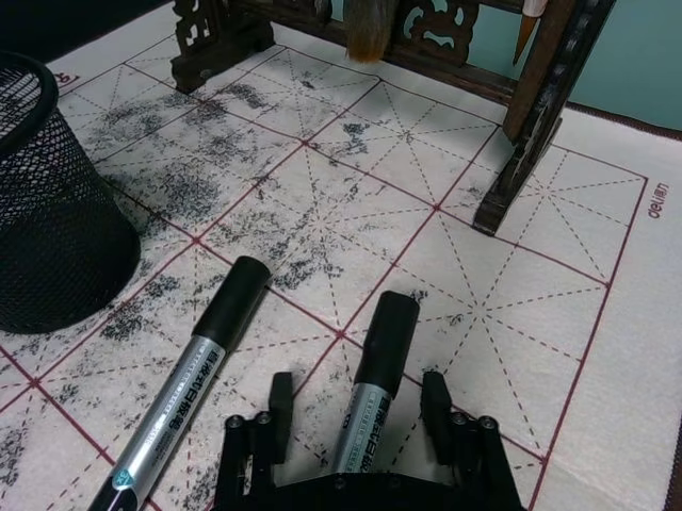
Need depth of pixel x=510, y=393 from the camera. ~18.5 centimetres
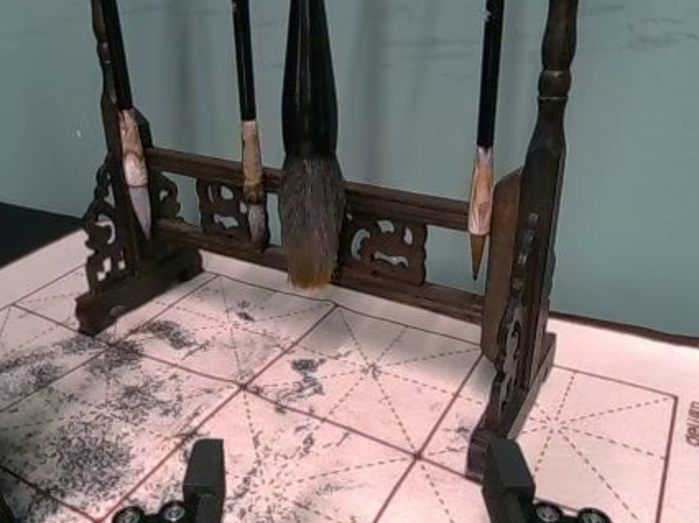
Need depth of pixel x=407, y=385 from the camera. ~34.6 centimetres
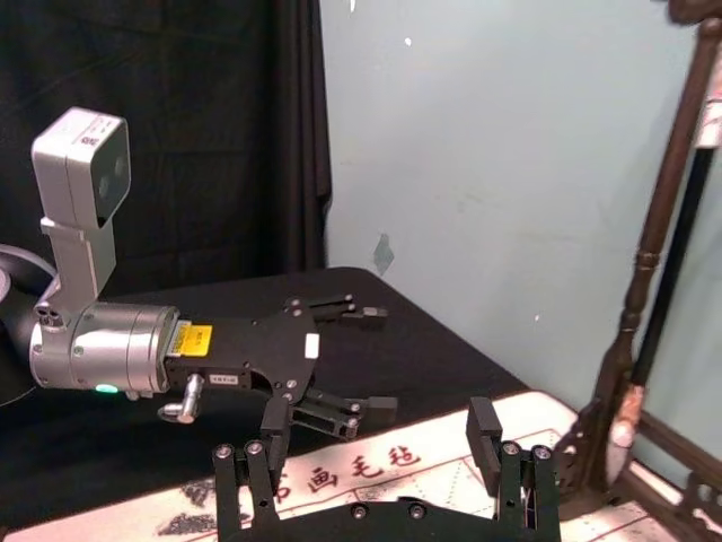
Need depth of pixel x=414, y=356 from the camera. ~51.5 centimetres
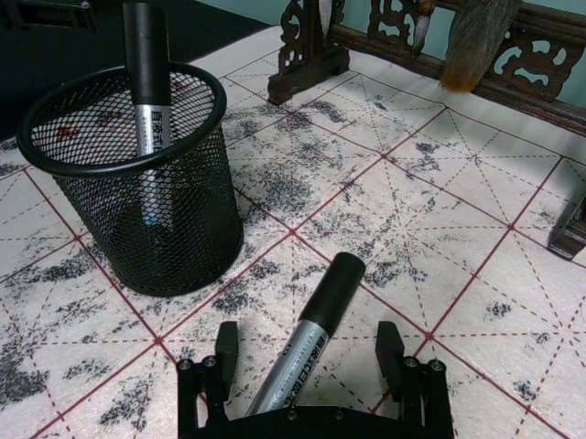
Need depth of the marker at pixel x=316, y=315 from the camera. ~17.9 centimetres
